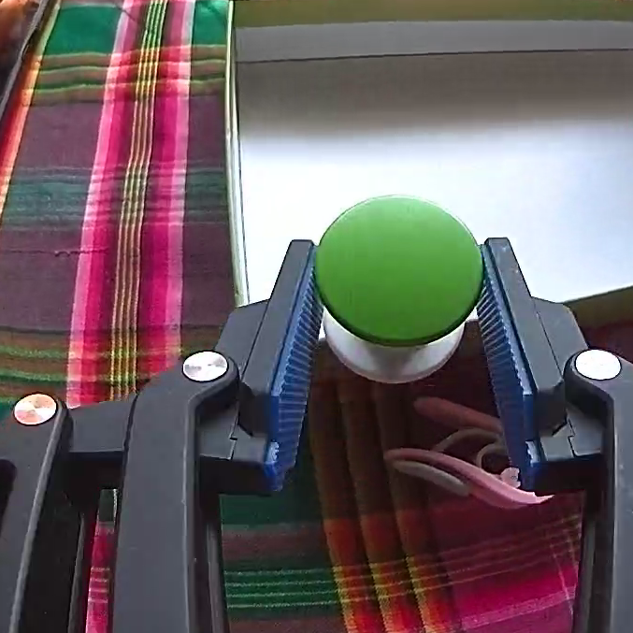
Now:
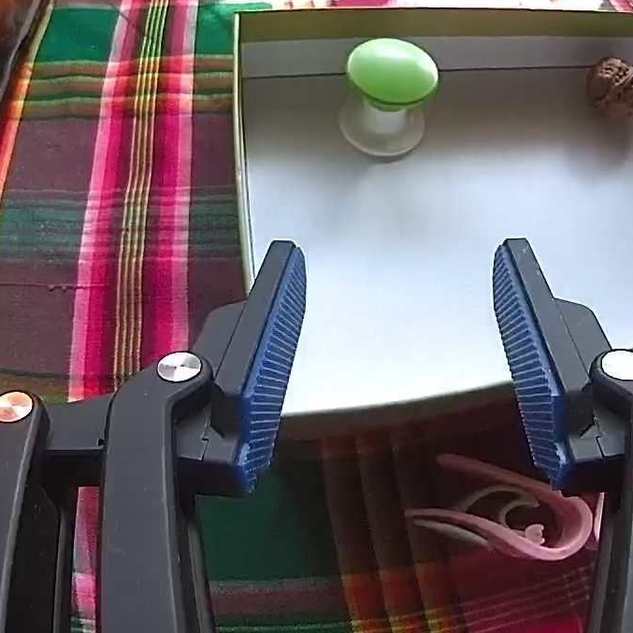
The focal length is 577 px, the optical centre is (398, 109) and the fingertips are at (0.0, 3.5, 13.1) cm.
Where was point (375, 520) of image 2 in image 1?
[356, 464]
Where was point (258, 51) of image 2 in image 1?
[251, 37]
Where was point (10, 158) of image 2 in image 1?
[20, 139]
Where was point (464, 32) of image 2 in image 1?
[446, 16]
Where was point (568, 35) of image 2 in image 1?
[546, 18]
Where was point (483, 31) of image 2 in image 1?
[465, 15]
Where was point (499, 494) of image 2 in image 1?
[475, 437]
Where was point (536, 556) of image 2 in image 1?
[513, 500]
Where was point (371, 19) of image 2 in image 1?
[358, 4]
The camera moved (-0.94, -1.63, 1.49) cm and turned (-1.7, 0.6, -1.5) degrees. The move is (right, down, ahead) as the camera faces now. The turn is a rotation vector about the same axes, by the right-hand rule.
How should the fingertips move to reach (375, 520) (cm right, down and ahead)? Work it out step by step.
Same point in image 1: (356, 464)
Lens distortion: too large to triangulate
Depth by eye ≈ 13.1 cm
Right of the camera ≈ -0.6 cm
Down from the camera ≈ 11.4 cm
Offset = (right, down, depth) − fingertips = (-0.6, 11.4, 13.1) − (0.0, 3.5, 13.1) = (-0.6, 7.9, 0.0) cm
Between the fingers? no
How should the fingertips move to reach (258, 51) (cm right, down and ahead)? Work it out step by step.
Same point in image 1: (251, 37)
Lens distortion: small
Corrected for the turn = (251, 37) rotated by (1.7, -0.6, 1.5) degrees = (246, 15)
Disparity in y = 15 − 51 = -36 px
Pixels from centre = 15 − 109 = -94 px
Depth = (focal length × move down − pixels from centre × move ahead) ÷ disparity = (577 × (-1.63) − (-94) × 1.49) ÷ (-36) = (-940.51 − (-140.06)) ÷ (-36) = -800.45 ÷ (-36) = 22.2 cm
Right of the camera = (x − centre x) × depth ÷ focal length = (258 − 398) × 22.2 ÷ 577 = -5.4 cm
Down from the camera = (y − centre y) × depth ÷ focal length = (51 − 109) × 22.2 ÷ 577 = -2.2 cm
Offset = (right, down, depth) − fingertips = (-5.4, -2.2, 22.2) − (0.0, 3.5, 13.1) = (-5.4, -5.7, 9.1) cm
Between the fingers? no
